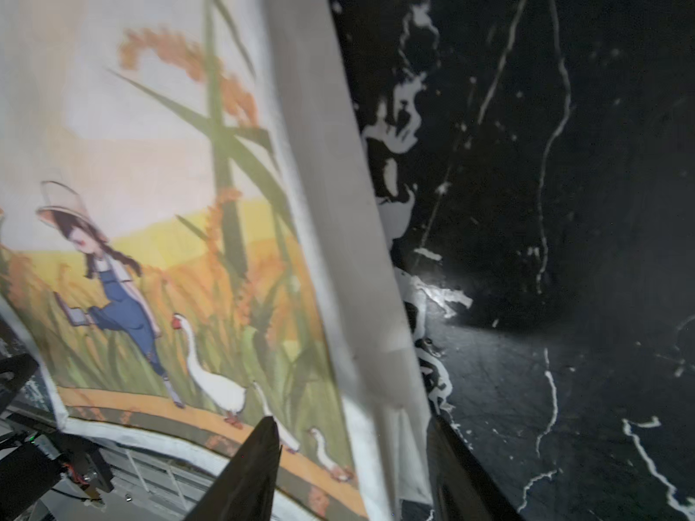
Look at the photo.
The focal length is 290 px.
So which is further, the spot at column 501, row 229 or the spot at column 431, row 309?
The spot at column 431, row 309
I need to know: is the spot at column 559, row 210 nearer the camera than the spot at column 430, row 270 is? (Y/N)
Y
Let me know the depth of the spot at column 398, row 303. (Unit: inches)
About 4.9 inches
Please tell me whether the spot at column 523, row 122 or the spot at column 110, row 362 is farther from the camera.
The spot at column 110, row 362
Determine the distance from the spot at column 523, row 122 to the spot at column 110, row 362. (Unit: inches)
About 9.7 inches
